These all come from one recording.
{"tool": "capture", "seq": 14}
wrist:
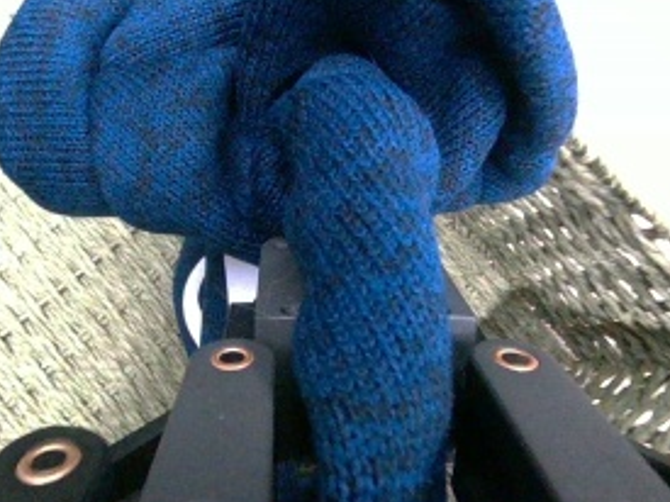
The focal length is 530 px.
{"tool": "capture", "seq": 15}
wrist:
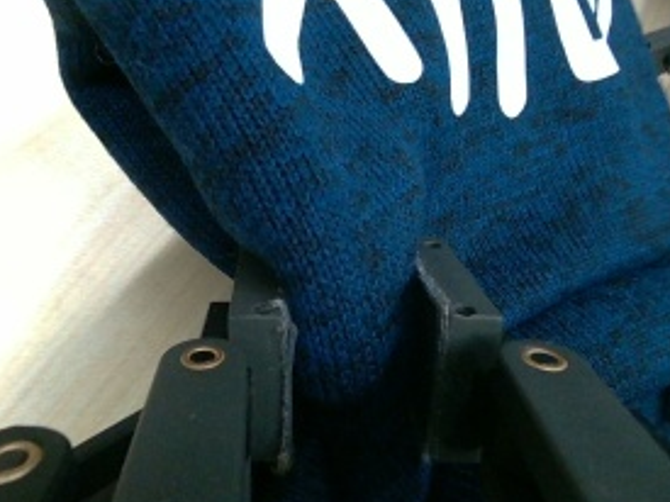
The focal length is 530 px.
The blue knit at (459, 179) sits 12.4 centimeters from the camera.
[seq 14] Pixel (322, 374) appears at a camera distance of 7.0 centimeters.
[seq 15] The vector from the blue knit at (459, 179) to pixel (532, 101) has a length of 3.8 centimeters.
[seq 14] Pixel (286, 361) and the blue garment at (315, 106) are 3.9 centimeters apart.
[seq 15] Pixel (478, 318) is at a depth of 7.7 centimeters.
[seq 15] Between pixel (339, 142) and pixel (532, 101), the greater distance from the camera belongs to pixel (532, 101).
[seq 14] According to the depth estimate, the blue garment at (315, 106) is 7.7 centimeters from the camera.
